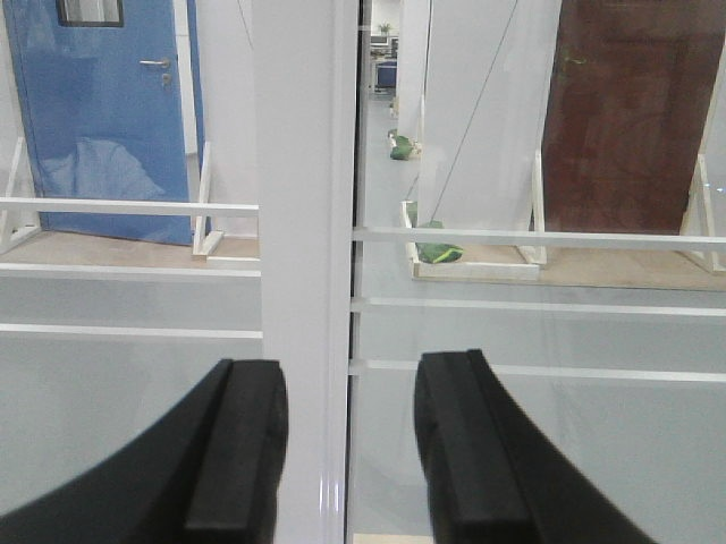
Input: camera to the white vertical stile at (301, 227) distance pls
Output: It's about 46.6 cm away.
Input: Relative to the camera, is point (182, 442) farther off than point (562, 260)? (yes/no)
Output: no
Input: Could you estimate how far point (302, 342) is from the camera?
Output: Point (302, 342) sits about 50.4 cm away.
